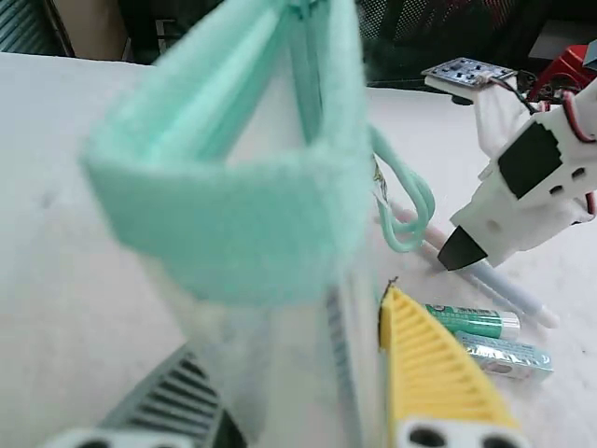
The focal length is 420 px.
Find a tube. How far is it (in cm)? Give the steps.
Pixel: (471, 320)
Edges: (471, 334), (473, 309)
Size in pixels = √((473 - 471)² + (334 - 309)²) = 25 px
True size ≈ 1.6 cm
Distance from the camera = focal length · true size / size in pixels = 420 · 1.6 / 25 = 26.9 cm
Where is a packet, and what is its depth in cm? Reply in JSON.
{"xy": [508, 356], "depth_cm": 26.2}
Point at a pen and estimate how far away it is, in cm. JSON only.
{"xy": [504, 285], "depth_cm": 30.2}
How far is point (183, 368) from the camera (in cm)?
11.5
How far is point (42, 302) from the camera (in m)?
0.257
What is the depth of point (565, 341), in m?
0.281
